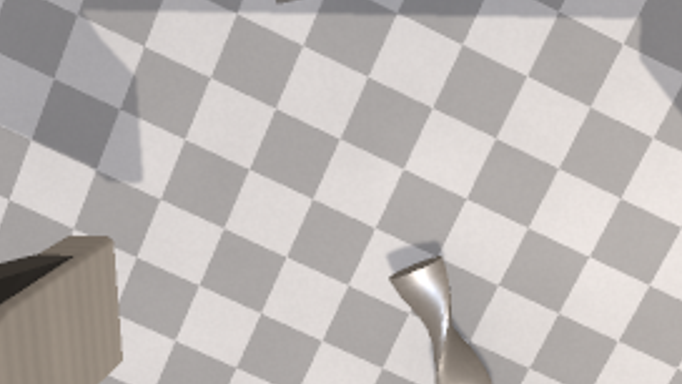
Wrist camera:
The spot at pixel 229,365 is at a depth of 18.5 cm.
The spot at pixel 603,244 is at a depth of 16.4 cm.
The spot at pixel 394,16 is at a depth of 16.1 cm.
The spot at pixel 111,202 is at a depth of 18.0 cm.
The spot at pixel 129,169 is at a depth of 17.8 cm.
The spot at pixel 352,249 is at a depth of 17.4 cm.
